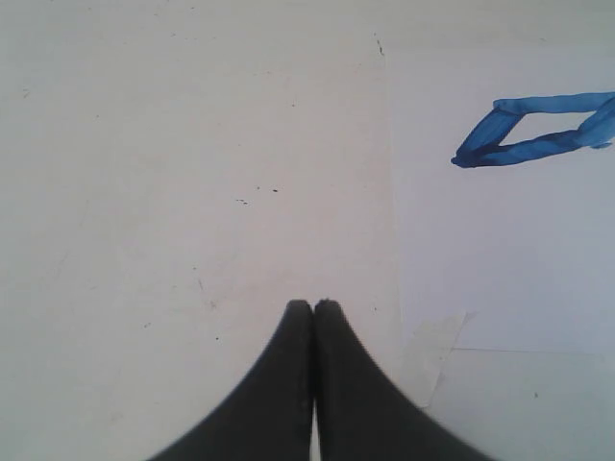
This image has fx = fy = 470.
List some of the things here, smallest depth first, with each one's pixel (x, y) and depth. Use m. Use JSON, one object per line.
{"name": "white paper sheet", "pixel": [527, 250], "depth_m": 0.280}
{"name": "blue cloth strip", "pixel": [481, 147], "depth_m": 0.347}

